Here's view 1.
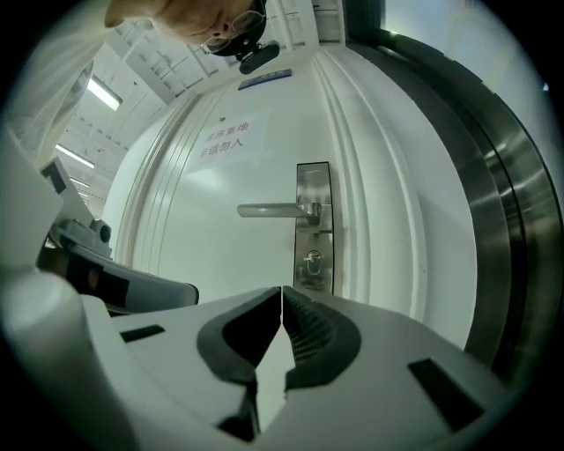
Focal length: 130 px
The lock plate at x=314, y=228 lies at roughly 22.8 cm from the camera.
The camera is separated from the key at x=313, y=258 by 21.6 cm.
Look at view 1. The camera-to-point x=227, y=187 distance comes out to 32.2 cm.
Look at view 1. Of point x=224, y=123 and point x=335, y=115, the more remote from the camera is point x=224, y=123.
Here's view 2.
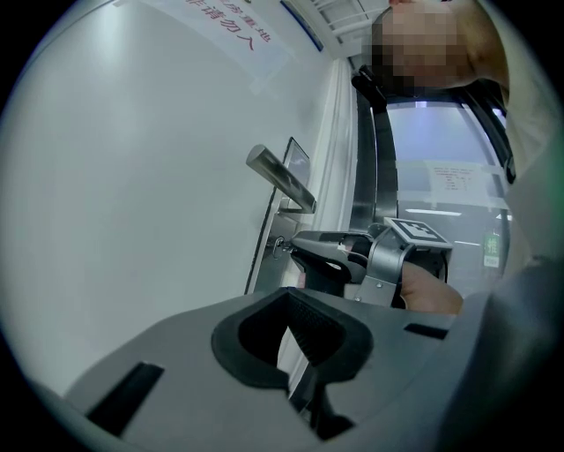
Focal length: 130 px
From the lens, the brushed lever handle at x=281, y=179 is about 13.3 cm away.
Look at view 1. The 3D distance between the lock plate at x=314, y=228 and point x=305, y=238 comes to 2.4 cm.
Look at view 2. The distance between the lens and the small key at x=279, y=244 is 21.7 cm.
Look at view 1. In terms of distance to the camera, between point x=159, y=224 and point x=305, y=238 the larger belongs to point x=159, y=224.
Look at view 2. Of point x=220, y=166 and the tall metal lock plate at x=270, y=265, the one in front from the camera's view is point x=220, y=166.
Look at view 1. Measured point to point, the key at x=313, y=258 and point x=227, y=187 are 26.9 cm apart.
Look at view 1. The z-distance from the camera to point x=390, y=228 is 16.5 cm.
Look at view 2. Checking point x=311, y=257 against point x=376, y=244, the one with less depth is point x=376, y=244.
